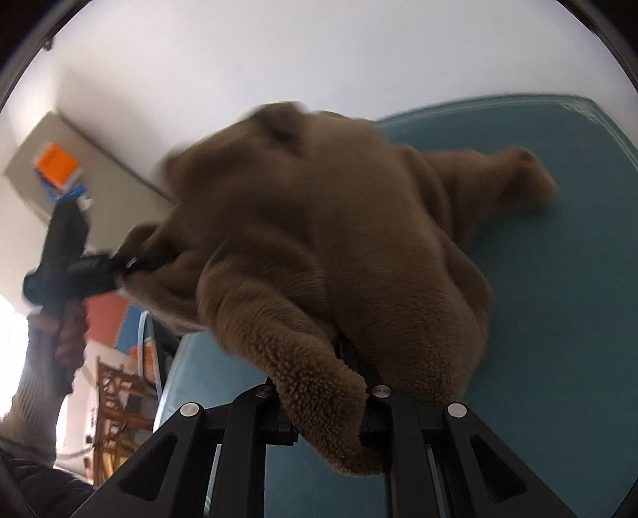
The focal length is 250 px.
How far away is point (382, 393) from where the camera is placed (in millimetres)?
74

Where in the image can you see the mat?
[558,319]

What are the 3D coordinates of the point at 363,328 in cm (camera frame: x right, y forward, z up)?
(1.6, 9.5, -2.0)

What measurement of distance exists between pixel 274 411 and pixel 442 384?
64 mm

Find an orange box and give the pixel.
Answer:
(56,163)

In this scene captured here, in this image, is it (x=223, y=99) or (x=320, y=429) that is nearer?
(x=320, y=429)

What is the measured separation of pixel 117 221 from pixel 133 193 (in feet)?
0.509

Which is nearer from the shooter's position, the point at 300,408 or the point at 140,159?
the point at 300,408

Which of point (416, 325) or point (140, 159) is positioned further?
point (140, 159)

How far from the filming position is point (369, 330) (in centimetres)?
9.4

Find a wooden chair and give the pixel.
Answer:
(116, 399)

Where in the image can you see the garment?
(319, 219)

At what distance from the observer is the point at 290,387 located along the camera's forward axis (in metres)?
0.070

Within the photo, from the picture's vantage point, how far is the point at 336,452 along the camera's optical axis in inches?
2.53

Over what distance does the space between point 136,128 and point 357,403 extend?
3.377 feet

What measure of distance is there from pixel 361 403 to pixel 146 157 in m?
1.123

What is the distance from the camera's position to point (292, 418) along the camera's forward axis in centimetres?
6.8

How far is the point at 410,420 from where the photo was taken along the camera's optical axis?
6.0 cm

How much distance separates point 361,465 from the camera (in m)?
0.063

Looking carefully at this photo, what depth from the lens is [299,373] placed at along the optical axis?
0.070m

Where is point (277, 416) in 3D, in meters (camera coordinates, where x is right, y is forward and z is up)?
(-0.014, 0.070, -0.045)
